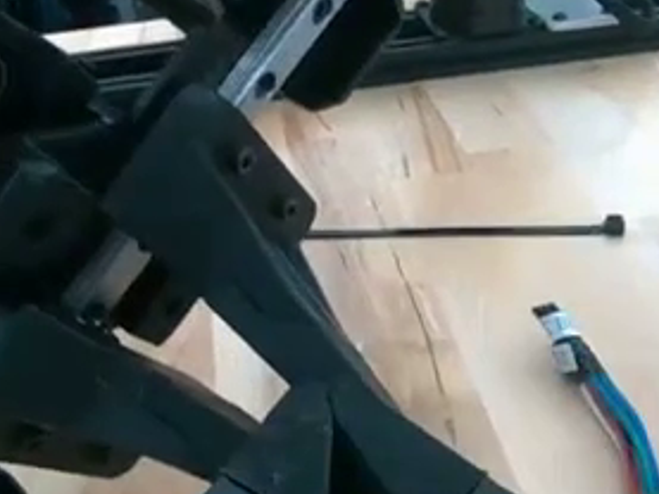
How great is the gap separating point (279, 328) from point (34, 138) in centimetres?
5.8

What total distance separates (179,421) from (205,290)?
0.076 ft

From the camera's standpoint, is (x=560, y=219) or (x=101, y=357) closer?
(x=101, y=357)

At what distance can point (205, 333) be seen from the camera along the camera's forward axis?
292mm

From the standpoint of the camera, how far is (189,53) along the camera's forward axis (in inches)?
6.01

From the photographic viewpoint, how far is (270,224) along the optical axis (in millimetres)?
160

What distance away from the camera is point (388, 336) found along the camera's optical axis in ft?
0.941

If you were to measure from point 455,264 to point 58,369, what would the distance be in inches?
8.47

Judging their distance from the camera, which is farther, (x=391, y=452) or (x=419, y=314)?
(x=419, y=314)

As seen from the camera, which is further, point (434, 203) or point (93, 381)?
point (434, 203)

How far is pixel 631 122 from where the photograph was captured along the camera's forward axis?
41.4 centimetres

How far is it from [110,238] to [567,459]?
160 mm

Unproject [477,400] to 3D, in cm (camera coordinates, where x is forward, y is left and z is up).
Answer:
(25.9, -4.8, -5.1)

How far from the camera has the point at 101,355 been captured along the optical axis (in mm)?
131

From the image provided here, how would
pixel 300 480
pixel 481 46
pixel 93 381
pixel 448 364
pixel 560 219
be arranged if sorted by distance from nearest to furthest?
pixel 300 480 → pixel 93 381 → pixel 448 364 → pixel 560 219 → pixel 481 46

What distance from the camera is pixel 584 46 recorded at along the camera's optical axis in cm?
47.9

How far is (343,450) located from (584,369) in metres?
0.193

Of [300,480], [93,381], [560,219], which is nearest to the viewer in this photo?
[300,480]

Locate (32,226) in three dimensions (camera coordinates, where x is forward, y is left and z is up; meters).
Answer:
(0.135, 0.054, 0.004)

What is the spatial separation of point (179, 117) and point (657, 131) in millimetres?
333

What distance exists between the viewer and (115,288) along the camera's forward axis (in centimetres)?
15.2

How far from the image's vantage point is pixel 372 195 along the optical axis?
14.53 inches

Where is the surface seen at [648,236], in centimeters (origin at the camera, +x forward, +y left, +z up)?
(33.0, -12.9, 0.4)
